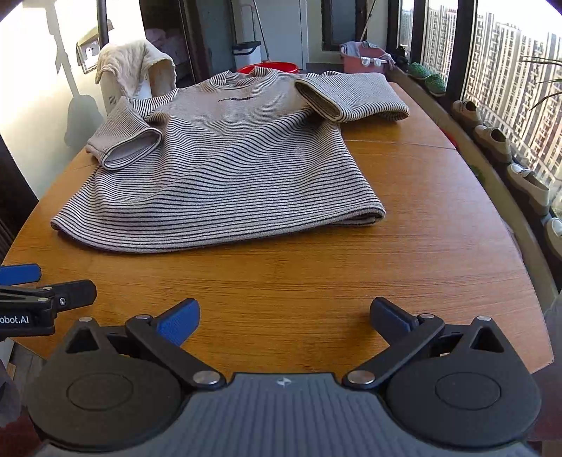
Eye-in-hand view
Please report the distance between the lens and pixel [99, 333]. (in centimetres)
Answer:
Depth: 6.6 cm.
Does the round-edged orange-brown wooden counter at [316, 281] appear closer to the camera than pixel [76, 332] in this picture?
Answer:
no
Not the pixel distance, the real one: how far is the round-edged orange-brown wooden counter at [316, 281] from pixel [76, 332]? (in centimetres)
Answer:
That's roughly 13.7 cm.
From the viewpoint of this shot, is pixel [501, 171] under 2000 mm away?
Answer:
yes
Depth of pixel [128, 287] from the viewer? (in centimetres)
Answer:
About 16.9 cm from the camera.
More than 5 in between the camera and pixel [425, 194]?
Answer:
yes
